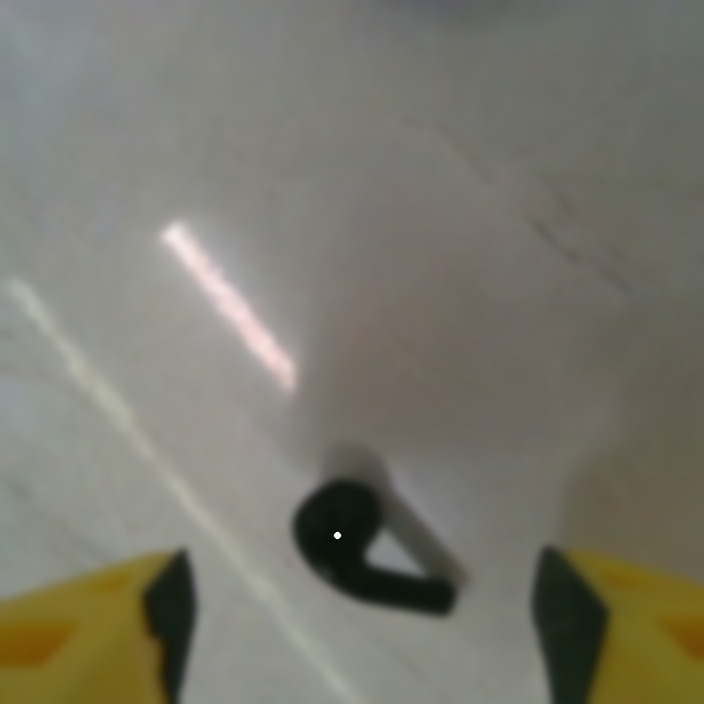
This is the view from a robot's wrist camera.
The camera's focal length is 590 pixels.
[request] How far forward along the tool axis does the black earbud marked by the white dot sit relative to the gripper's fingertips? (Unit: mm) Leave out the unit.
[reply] 10
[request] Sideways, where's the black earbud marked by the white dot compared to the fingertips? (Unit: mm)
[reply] 4 left
